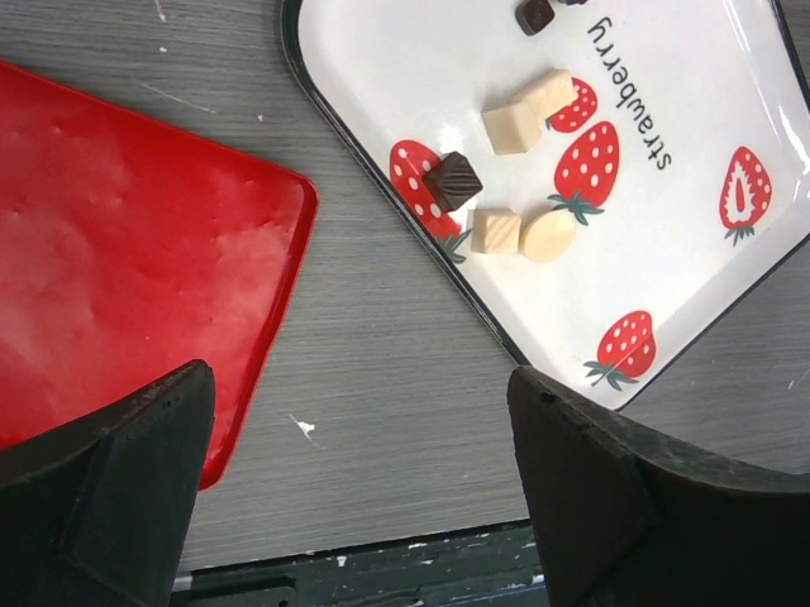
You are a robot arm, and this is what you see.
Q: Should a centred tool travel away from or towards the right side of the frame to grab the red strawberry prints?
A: towards
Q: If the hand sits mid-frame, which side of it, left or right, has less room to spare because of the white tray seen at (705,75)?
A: right
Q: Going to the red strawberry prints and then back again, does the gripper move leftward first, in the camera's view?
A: no
